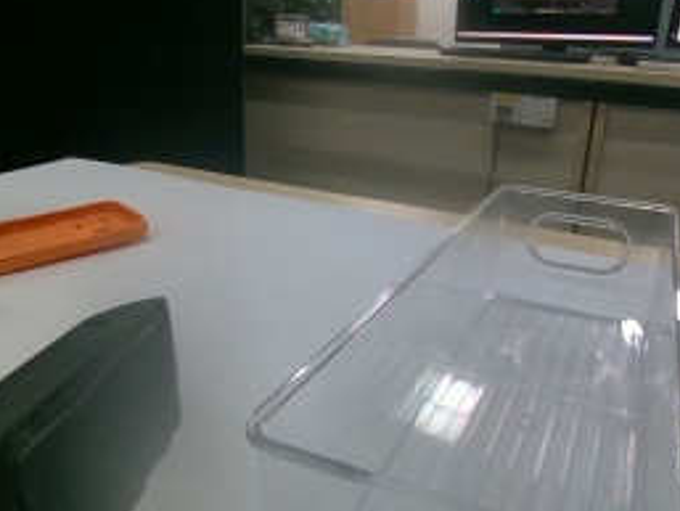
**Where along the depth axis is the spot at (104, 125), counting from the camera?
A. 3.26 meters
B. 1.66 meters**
B. 1.66 meters

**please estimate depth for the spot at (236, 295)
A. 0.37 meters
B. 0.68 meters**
A. 0.37 meters

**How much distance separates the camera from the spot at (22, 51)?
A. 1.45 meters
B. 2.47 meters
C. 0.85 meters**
A. 1.45 meters

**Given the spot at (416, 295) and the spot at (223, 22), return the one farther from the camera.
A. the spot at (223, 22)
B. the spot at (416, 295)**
A. the spot at (223, 22)

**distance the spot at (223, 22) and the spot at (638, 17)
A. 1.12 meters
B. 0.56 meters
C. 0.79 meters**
A. 1.12 meters

